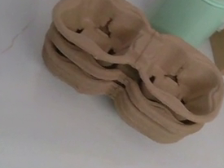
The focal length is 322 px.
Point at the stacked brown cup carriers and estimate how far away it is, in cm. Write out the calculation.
Pixel: (131, 63)
Edges: (52, 13), (212, 119)
Span in the image = √((212 - 52)² + (119 - 13)²) = 192 px
True span ≈ 20.3 cm
Depth = focal length × true span / span in the image = 322 × 20.3 / 192 = 34.0 cm
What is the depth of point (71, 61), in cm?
36.7
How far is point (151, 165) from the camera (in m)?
0.419
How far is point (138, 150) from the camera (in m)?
0.423
